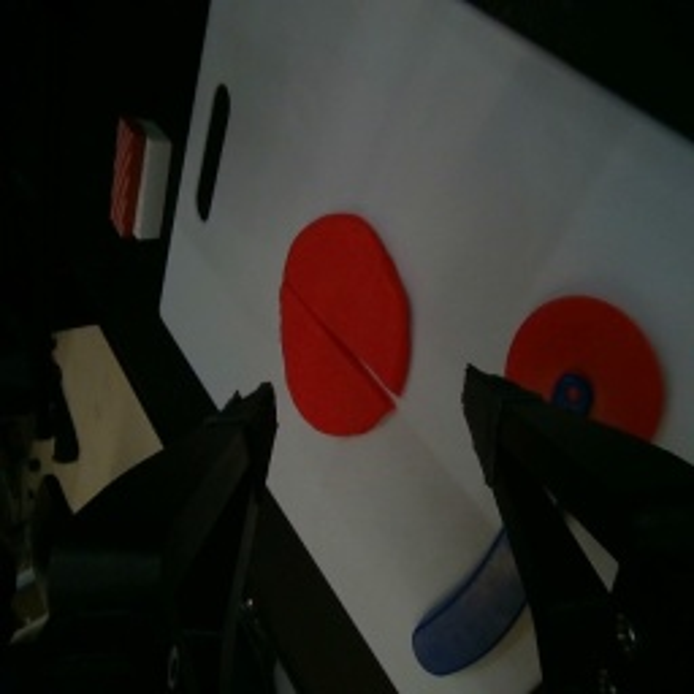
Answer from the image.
Input: Is there a round red blob in view? Write 1 for yes and 0 for no.
Output: 1
Input: How far back from the lens is the blue handle (cm)? It may not be in the frame, in which case answer skip.
Output: 23.6cm
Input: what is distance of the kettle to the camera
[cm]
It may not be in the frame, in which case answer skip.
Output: skip
